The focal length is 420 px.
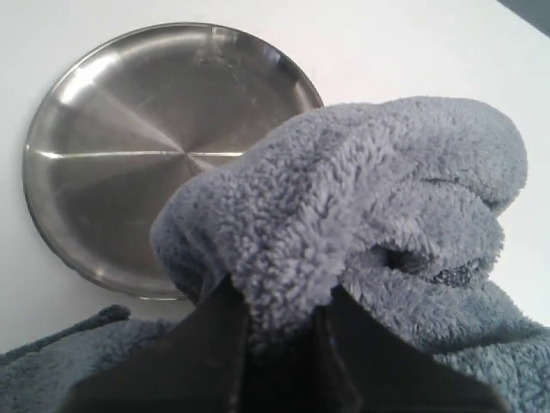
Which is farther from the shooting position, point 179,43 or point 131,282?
point 179,43

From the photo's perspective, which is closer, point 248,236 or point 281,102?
point 248,236

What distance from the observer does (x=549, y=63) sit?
1.388 ft

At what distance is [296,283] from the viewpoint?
3.58 inches

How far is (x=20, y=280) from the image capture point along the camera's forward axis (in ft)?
1.085

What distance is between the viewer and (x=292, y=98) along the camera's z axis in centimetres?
39.1

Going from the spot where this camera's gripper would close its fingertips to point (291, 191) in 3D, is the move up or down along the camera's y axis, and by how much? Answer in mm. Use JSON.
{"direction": "up", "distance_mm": 33}

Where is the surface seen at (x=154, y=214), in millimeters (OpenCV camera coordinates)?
(-99, 21, 351)

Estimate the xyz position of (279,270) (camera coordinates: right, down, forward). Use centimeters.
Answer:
(0.1, 1.8, 9.1)

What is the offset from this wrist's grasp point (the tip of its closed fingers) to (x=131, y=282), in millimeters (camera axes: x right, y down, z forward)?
(-112, 38, 207)

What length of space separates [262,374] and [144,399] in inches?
1.78

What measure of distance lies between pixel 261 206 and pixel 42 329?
0.294 m

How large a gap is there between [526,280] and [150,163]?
1.068 ft

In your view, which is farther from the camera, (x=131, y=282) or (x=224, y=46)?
(x=224, y=46)

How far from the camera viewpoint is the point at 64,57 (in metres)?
0.401

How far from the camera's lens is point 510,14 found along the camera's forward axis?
0.443m

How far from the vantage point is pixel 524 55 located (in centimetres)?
42.5

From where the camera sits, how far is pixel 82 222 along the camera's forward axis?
1.130ft

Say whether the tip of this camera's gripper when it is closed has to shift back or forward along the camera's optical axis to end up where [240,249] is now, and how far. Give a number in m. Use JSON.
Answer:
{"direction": "back", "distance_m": 0.024}

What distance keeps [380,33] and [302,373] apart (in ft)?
1.313

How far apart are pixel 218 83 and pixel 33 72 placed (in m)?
0.170

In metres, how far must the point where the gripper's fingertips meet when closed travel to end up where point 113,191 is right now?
0.275

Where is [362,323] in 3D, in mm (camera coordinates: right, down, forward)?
(17, 25, 80)

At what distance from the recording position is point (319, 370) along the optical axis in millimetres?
79

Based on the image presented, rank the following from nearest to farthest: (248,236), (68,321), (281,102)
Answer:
1. (248,236)
2. (68,321)
3. (281,102)

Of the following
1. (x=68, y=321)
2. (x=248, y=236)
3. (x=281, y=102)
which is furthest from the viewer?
(x=281, y=102)
